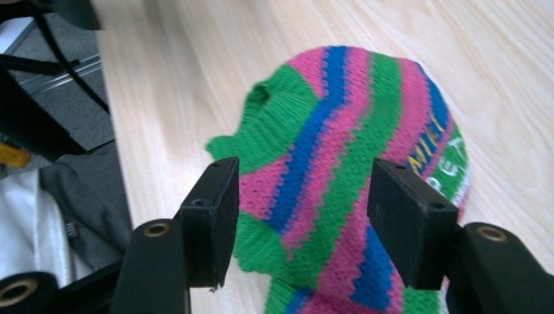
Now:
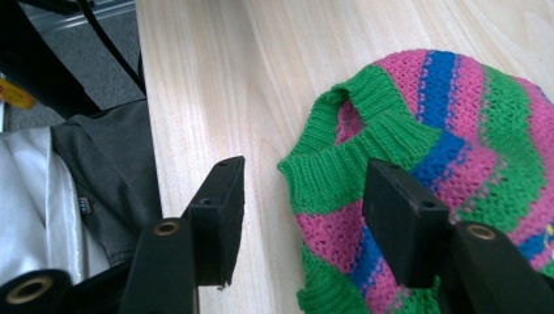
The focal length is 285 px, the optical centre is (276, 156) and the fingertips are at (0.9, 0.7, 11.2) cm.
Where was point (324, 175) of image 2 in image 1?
[240, 148]
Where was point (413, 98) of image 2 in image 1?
[318, 85]
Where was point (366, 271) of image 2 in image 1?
[282, 218]
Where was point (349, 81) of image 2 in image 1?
[266, 80]
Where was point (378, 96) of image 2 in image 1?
[290, 87]
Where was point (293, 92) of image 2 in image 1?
[231, 98]
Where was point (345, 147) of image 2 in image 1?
[253, 124]
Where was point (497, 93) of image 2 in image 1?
[378, 71]
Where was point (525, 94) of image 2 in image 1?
[400, 68]
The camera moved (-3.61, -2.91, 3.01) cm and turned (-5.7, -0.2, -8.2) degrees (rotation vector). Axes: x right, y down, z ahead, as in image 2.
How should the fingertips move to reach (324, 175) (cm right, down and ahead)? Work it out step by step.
Same point in image 1: (240, 148)
Lens distortion: small
Corrected for the turn = (240, 148) rotated by (5.7, 0.2, 8.2) degrees = (244, 115)
Disparity in x = 244 - 324 = -80 px
Pixels from centre = 244 - 276 = -32 px
Depth = (focal length * move right - pixels from centre * move ahead) / disparity = (285 * (-3.61) - (-32) * 3.01) / (-80) = (-1028.85 - (-96.32)) / (-80) = -932.53 / (-80) = 11.7 cm
Right of the camera = (x - centre x) * depth / focal length = (324 - 276) * 11.7 / 285 = 2.0 cm
Down from the camera = (y - centre y) * depth / focal length = (175 - 156) * 11.7 / 285 = 0.8 cm
Offset = (right, down, depth) - fingertips = (2.0, 0.8, 11.7) - (0.9, 0.7, 11.2) = (1.1, 0.1, 0.5) cm
Would closing now pinch that exact spot? yes
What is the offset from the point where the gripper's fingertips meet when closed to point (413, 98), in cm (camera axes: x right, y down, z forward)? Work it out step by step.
Same point in image 1: (318, 85)
Lens distortion: small
Corrected for the turn = (318, 85) rotated by (5.7, 0.2, 8.2) degrees = (332, 61)
Disparity in x = 332 - 413 = -81 px
Pixels from centre = 332 - 276 = 56 px
Depth = (focal length * move right - pixels from centre * move ahead) / disparity = (285 * (-3.61) - 56 * 3.01) / (-81) = (-1028.85 - 168.56) / (-81) = -1197.41 / (-81) = 14.8 cm
Right of the camera = (x - centre x) * depth / focal length = (413 - 276) * 14.8 / 285 = 7.1 cm
Down from the camera = (y - centre y) * depth / focal length = (98 - 156) * 14.8 / 285 = -3.0 cm
Offset = (right, down, depth) - fingertips = (7.1, -3.0, 14.8) - (0.9, 0.7, 11.2) = (6.2, -3.7, 3.6) cm
Would closing now pinch that exact spot? no
